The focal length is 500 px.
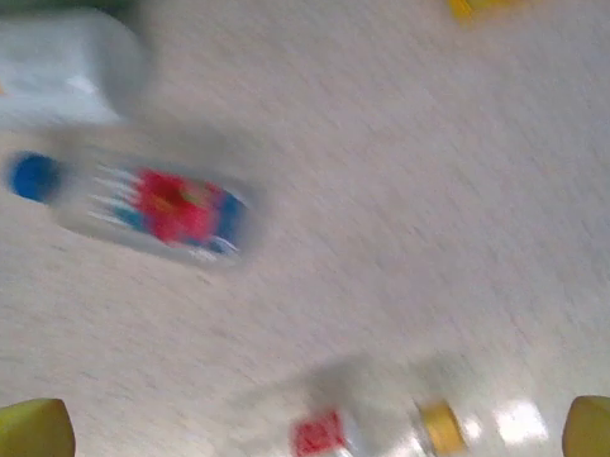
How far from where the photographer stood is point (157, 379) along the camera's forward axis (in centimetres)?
34.9

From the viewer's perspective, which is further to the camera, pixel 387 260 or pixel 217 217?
pixel 387 260

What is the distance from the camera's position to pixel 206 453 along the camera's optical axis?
345 mm

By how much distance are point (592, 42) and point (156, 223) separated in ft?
0.925

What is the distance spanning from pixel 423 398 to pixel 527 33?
0.238m

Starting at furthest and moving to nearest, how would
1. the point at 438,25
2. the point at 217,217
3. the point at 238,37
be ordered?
1. the point at 238,37
2. the point at 438,25
3. the point at 217,217

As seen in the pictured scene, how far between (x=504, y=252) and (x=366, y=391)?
127 millimetres

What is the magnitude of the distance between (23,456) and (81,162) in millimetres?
307

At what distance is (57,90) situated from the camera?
0.282m

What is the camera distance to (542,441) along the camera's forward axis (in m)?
0.309

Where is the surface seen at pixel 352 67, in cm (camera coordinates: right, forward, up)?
(3.0, 32.0, 10.3)

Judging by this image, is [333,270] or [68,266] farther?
[68,266]

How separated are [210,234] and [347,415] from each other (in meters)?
0.136

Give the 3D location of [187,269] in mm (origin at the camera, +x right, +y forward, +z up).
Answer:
(-81, 343, -28)

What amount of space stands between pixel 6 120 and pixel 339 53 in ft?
0.683

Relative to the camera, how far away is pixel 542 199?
0.305 m

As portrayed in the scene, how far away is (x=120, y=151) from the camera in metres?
0.347

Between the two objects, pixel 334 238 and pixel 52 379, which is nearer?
pixel 334 238

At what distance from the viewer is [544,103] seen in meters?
0.303

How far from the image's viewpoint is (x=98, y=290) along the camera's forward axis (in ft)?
1.162

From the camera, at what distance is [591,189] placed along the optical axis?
301 mm

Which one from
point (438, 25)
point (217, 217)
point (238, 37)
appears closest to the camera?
point (217, 217)

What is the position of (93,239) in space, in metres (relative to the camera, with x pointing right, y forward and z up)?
(-0.151, 0.354, -0.008)
